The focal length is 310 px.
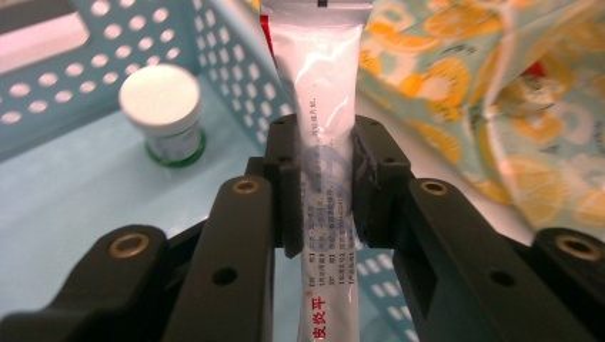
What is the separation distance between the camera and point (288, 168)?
81 millimetres

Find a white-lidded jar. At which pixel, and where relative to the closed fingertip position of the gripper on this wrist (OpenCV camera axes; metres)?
(160,107), offset (-0.079, -0.029, 0.055)

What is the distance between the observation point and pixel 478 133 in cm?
22.2

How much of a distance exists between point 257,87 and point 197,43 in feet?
0.247

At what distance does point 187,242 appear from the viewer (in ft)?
0.240

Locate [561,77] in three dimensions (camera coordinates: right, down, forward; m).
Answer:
(0.260, -0.094, 0.308)

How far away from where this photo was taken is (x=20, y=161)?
0.639 ft

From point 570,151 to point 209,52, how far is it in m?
0.312

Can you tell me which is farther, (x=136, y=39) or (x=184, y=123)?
(x=136, y=39)

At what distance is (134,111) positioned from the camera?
0.160 m

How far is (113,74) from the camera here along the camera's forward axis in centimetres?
20.3

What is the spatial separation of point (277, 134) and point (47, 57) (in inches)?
6.40

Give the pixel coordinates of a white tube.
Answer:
(326, 79)

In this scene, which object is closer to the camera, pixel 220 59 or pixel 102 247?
pixel 102 247

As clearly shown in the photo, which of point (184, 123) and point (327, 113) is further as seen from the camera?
point (184, 123)

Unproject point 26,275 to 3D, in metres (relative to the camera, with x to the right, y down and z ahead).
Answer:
(-0.153, 0.058, 0.171)

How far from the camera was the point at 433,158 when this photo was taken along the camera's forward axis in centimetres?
24.7

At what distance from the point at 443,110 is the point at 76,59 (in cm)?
22.9

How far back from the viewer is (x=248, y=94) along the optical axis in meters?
0.187
